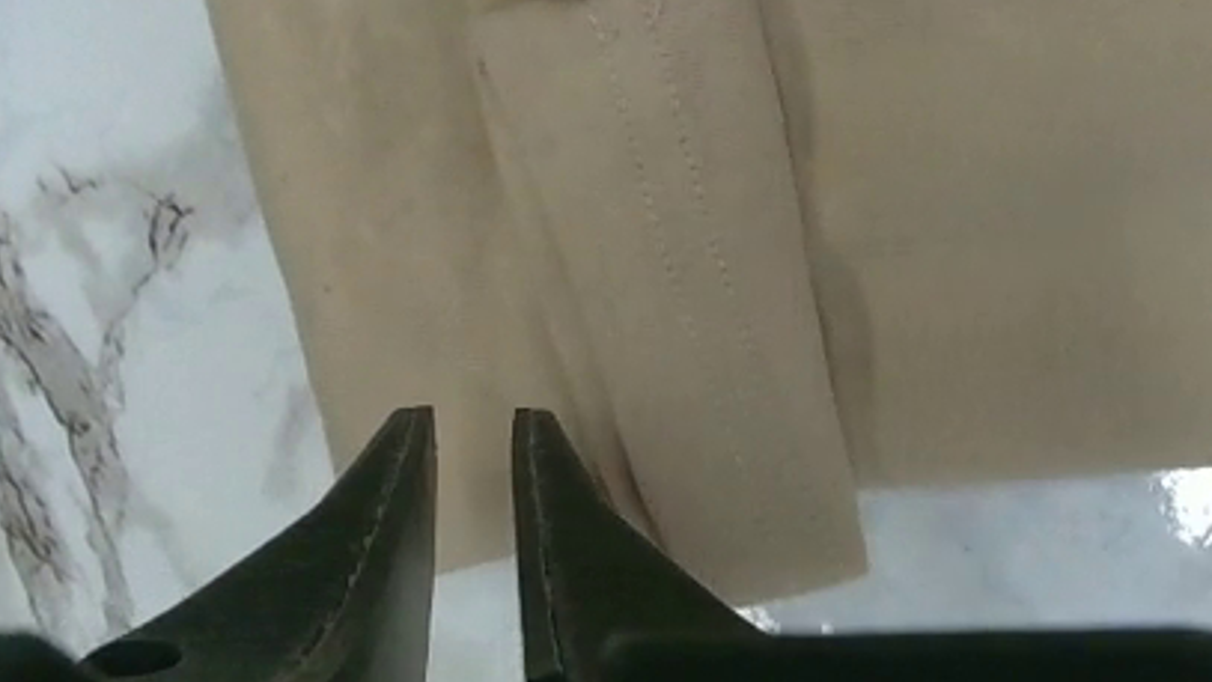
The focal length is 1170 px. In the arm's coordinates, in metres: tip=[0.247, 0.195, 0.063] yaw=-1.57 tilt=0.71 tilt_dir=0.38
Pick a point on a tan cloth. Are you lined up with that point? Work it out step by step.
Tan cloth: at (832, 25)
Going straight down, the gripper lands at: (534, 376)
Offset right in the picture ≈ 0.040 m
Offset up in the picture ≈ 0.051 m
Picture right, in the arm's axes = (cos(yaw), sin(yaw)) = (cos(-1.57), sin(-1.57)) = (0.001, -1.000)
Picture up, in the arm's axes = (-sin(yaw), cos(yaw)) = (1.000, 0.001)
Move = offset right × picture right + offset up × picture up = 0.040 × (0.001, -1.000) + 0.051 × (1.000, 0.001) = (0.051, -0.040) m
Target = tip + move = (0.247, 0.195) + (0.051, -0.040) = (0.298, 0.155) m
Length of the move = √(0.051² + (-0.040)²) = 0.065 m
Lined up (within 0.02 m)? 0.065 ≥ 0.02, so no
